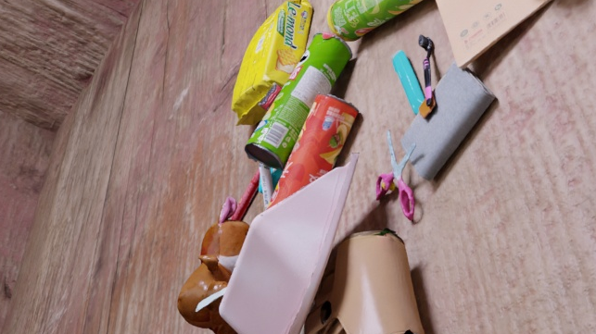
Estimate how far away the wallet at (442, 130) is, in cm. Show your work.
Opposite edges: (479, 79), (412, 167)
Physical size ~ 13.7 cm
Apparent size = sqrt((479 - 412)**2 + (167 - 79)**2) = 111 px
Focal length ~ 850 px
Depth = focal length * physical size / apparent size = 850 * 13.7 / 111 = 104.9 cm
